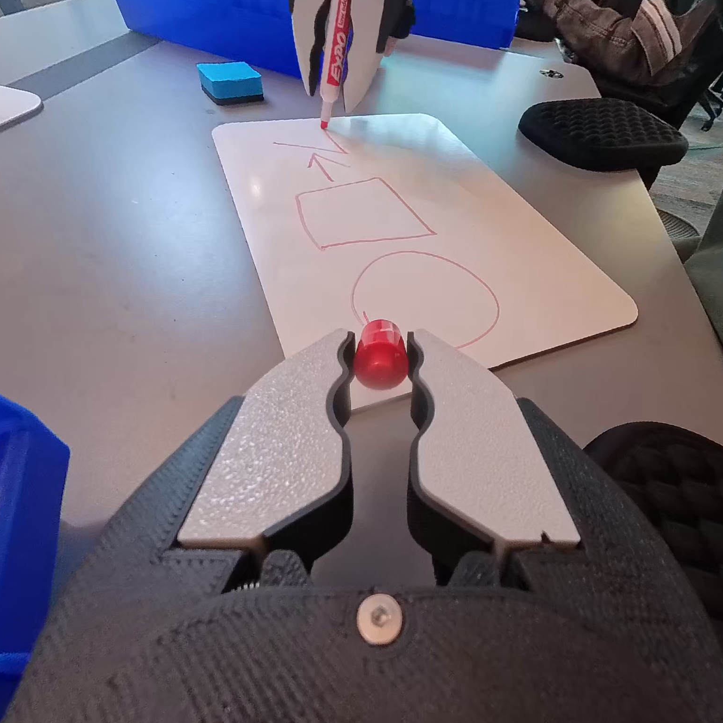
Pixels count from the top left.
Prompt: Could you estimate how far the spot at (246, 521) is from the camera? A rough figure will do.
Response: Roughly 3 inches

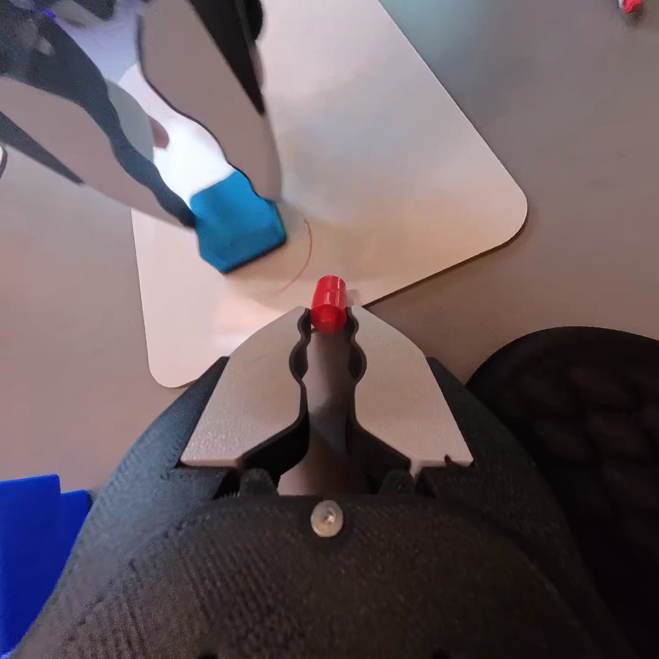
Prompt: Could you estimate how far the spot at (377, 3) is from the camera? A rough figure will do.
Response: Roughly 8 inches

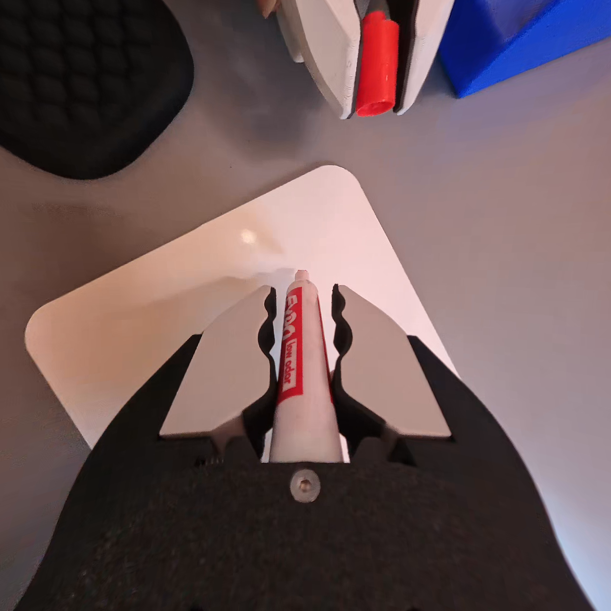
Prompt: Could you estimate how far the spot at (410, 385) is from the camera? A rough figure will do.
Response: Roughly 3 inches

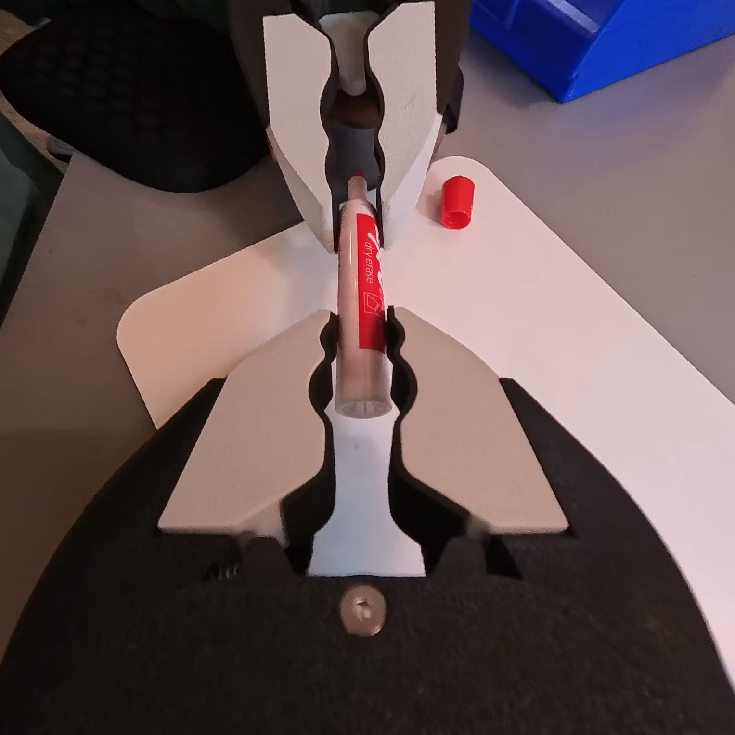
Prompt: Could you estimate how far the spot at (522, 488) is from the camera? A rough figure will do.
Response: Roughly 3 inches

